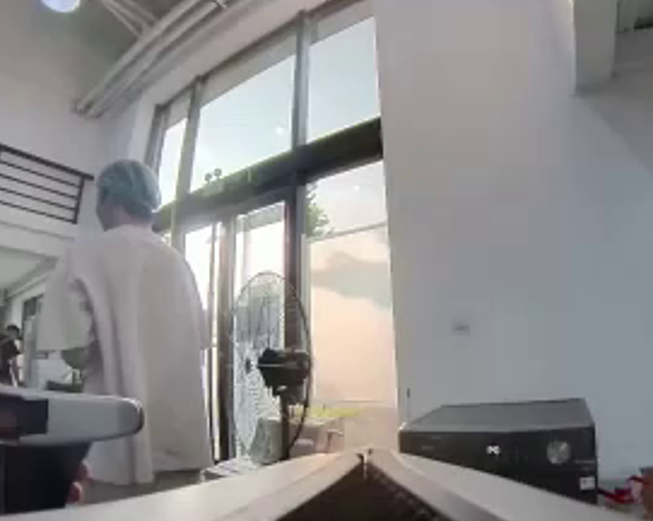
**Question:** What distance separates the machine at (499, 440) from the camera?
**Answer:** 90.1 cm

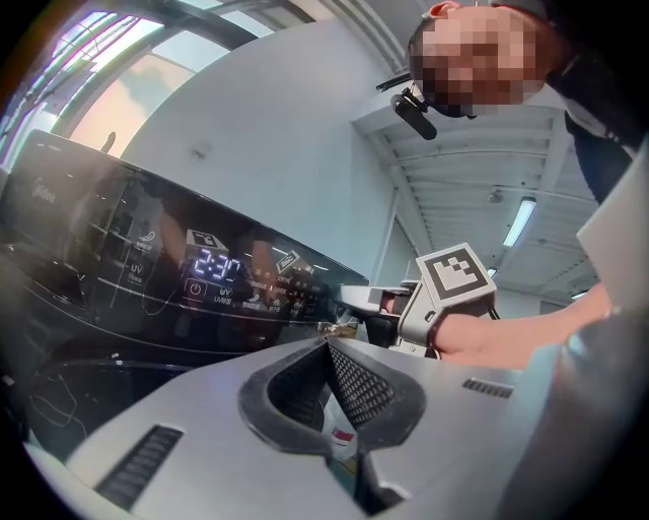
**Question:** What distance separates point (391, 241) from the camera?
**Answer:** 246.2 cm

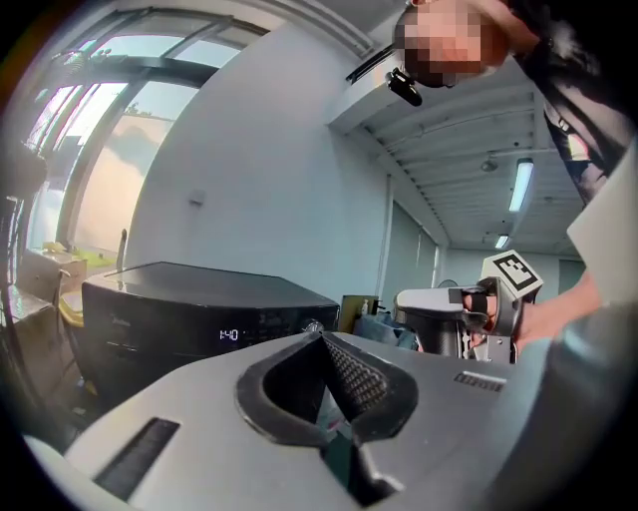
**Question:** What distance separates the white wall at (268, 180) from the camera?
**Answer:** 101.4 cm

